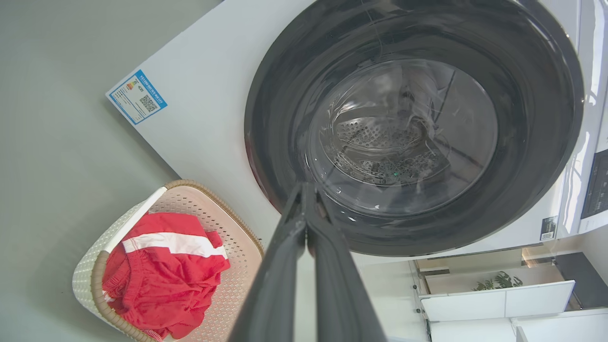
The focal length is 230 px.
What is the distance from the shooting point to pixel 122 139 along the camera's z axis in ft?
1.453

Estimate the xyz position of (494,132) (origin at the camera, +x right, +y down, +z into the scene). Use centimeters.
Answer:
(27.6, -7.2, 32.8)

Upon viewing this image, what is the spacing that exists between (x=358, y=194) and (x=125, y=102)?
18.58 inches

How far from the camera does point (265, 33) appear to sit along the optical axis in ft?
0.984

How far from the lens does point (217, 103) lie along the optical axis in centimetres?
37.0

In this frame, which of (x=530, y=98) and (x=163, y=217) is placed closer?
(x=530, y=98)

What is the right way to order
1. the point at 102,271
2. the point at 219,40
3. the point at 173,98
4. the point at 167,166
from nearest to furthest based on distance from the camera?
the point at 102,271 → the point at 219,40 → the point at 173,98 → the point at 167,166

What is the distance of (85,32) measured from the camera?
413 mm

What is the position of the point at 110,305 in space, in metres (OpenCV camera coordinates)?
(-0.285, 0.182, 0.327)

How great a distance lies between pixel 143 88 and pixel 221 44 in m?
0.168

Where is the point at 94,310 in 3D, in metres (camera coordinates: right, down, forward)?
(-0.257, 0.158, 0.269)

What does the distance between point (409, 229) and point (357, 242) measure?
112mm

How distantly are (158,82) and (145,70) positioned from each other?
0.025 meters

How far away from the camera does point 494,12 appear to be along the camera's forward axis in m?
0.227

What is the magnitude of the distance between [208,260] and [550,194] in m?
0.623

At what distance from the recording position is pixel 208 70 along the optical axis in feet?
1.118

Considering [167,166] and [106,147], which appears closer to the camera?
[106,147]

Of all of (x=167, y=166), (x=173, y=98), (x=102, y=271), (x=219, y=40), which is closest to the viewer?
(x=102, y=271)

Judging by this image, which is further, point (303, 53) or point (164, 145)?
point (164, 145)

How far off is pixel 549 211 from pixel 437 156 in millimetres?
221

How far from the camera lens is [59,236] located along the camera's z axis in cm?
32.9

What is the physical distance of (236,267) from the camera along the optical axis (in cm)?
52.5

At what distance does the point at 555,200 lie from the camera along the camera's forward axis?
0.377 metres
